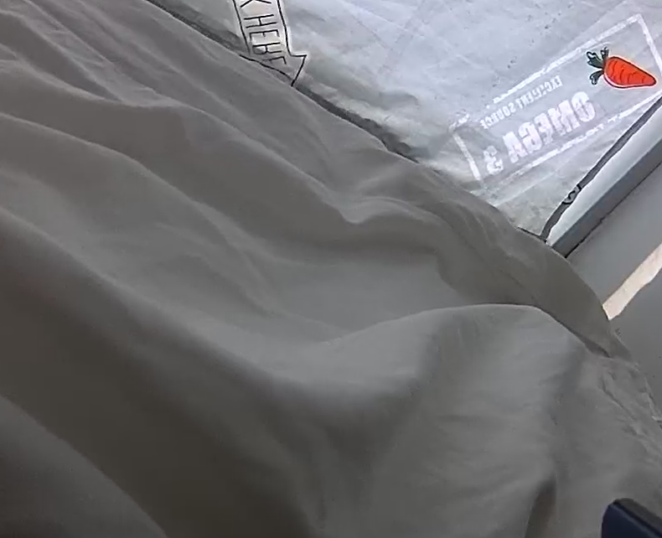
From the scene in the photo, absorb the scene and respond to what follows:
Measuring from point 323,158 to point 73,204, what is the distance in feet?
0.519

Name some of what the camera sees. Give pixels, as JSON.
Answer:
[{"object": "garment", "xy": [101, 271]}]

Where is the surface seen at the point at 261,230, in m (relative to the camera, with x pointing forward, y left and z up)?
(0.259, 0.029, 0.016)

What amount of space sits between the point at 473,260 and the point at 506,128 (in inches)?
11.07

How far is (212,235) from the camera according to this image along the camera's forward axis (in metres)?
0.235

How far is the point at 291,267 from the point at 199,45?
149 millimetres

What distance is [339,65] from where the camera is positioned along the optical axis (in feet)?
1.710

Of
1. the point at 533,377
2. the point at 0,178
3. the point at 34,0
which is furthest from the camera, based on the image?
the point at 34,0

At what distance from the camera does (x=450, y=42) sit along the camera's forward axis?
0.523 metres

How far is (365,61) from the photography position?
526 mm

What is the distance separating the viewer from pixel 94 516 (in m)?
0.082

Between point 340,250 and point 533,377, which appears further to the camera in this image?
point 340,250

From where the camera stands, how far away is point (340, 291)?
0.261 meters

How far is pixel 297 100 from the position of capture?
1.127 ft

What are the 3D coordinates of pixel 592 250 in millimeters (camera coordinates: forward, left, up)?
(648, -286, 26)

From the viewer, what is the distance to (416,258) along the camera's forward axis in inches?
12.22

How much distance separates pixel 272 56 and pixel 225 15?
53 mm

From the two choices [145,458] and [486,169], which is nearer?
[145,458]
